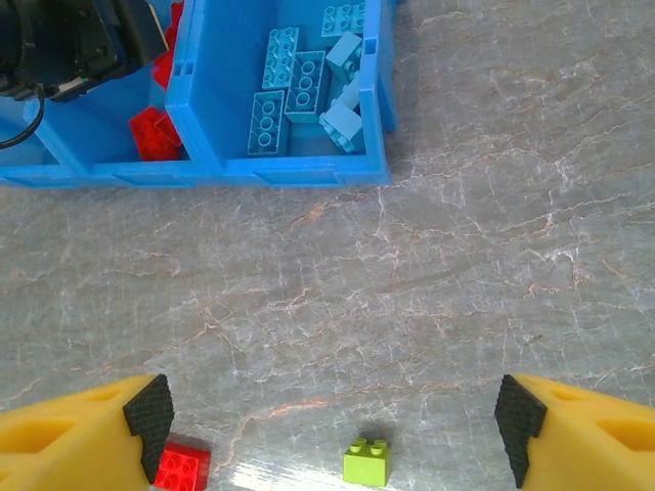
Should you shift left or right to be lined up with the blue tray at pixel (x=307, y=174)?

left

Quick check: fingertips to the blue tray at pixel (x=307, y=174), along the approach axis, how far? Round it.

25 cm

What left/right and up/down correction puts the lime brick at pixel (x=367, y=460) dead ahead of the jaws? Round it.

right by 3 cm, then down by 20 cm

